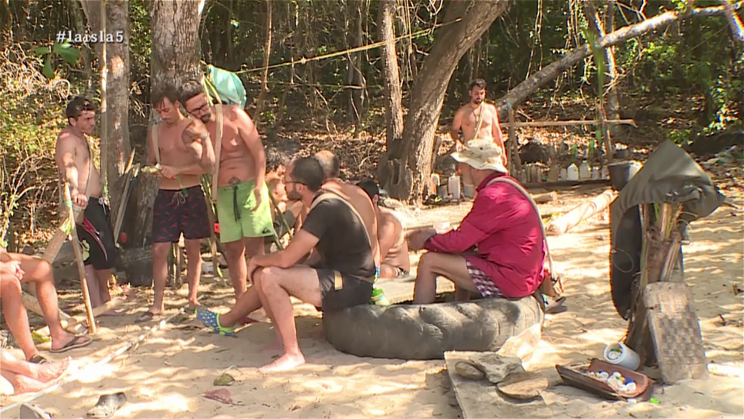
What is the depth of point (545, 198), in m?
9.859
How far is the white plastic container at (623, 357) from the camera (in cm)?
390.4
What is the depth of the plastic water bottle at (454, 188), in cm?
1062.5
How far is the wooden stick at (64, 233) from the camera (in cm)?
473.0
